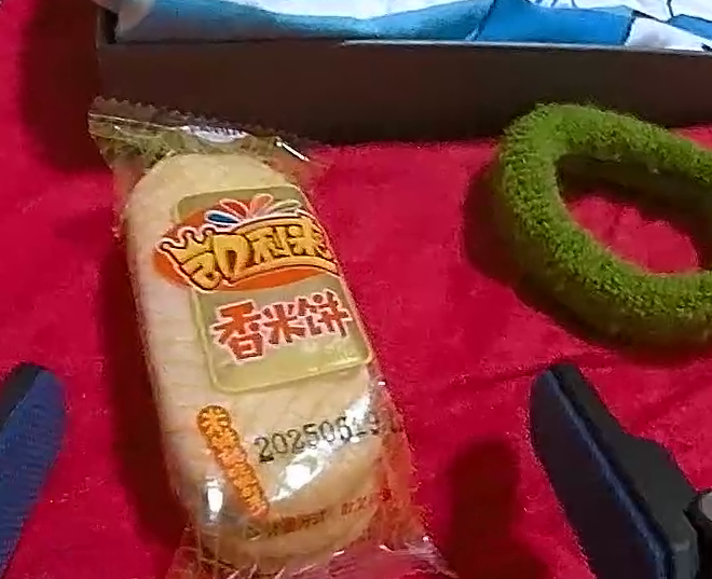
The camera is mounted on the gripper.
Out of pixel (222,260) and pixel (67,32), closest to the camera is pixel (222,260).
The camera depth at pixel (656,116) is 19 centimetres.
The picture puts pixel (122,52) at a depth of 14 centimetres.
